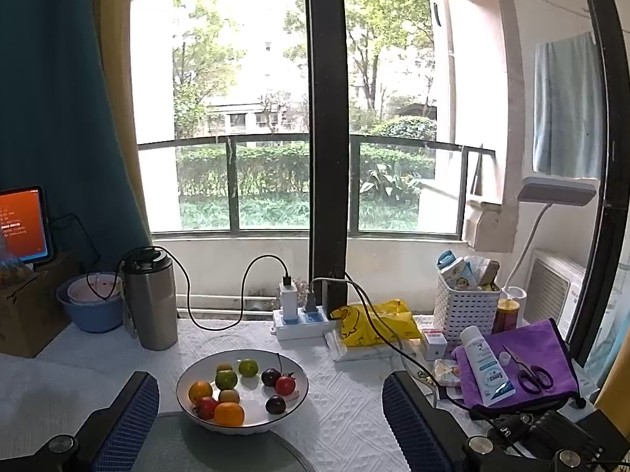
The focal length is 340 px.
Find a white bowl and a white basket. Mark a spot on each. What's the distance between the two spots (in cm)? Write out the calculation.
White bowl: at (254, 393), depth ≈ 46.4 cm
White basket: at (458, 310), depth ≈ 49.3 cm
Offset in the image plane ≈ 34.5 cm
Depth offset = 49.3 − 46.4 = 2.9 cm
Straight-line distance = √(offset in the image plane² + depth offset²) = √(34.5² + 2.9²) = 34.6 cm
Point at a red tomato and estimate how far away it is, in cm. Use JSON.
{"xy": [285, 385], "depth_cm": 45.1}
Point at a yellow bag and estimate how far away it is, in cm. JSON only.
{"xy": [357, 333], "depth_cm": 52.2}
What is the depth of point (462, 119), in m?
1.957
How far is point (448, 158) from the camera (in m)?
1.966
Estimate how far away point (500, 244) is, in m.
1.880
